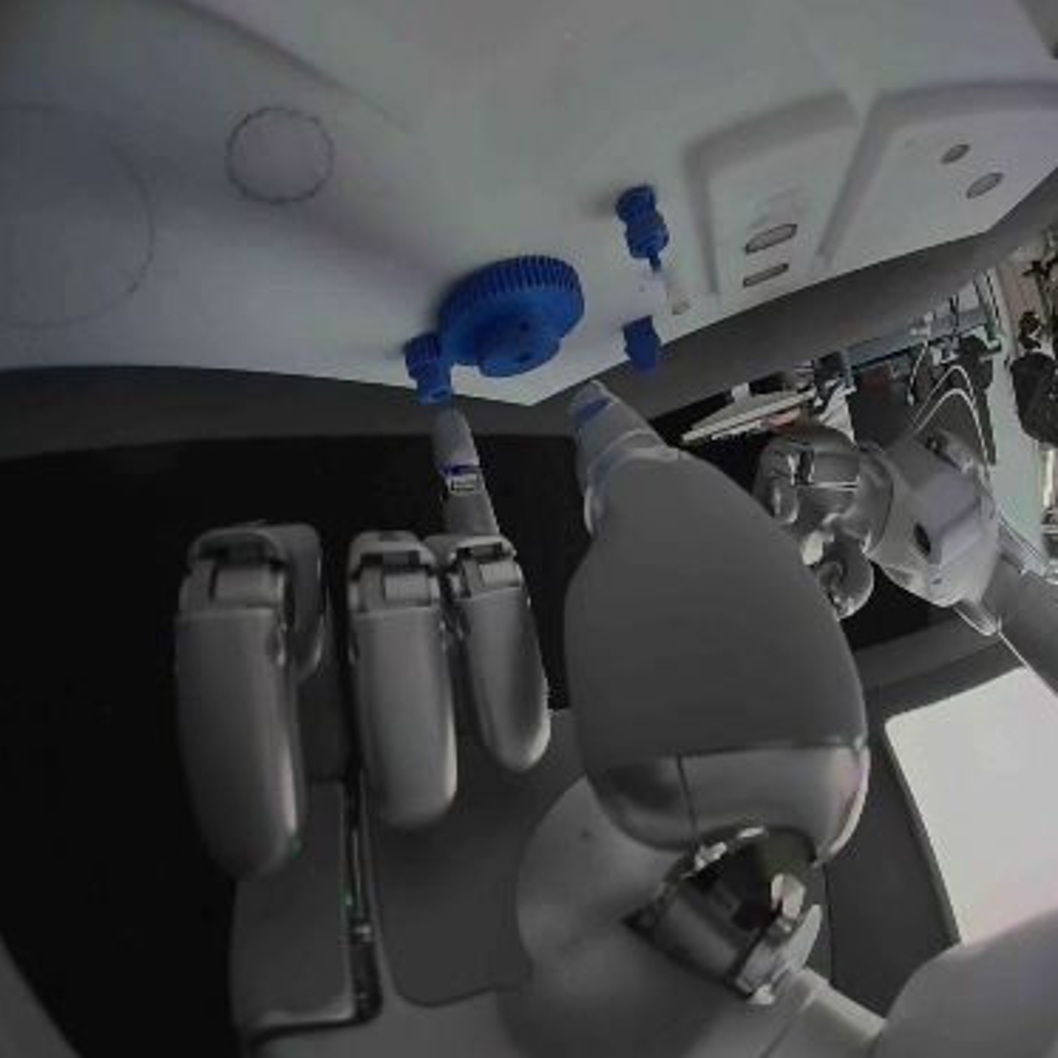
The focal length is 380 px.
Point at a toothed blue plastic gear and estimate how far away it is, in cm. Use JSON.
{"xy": [509, 319], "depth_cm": 13.1}
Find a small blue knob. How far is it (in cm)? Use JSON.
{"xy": [648, 234], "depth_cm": 10.3}
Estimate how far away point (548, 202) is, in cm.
10.0
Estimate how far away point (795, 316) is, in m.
0.276
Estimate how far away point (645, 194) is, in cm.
10.3
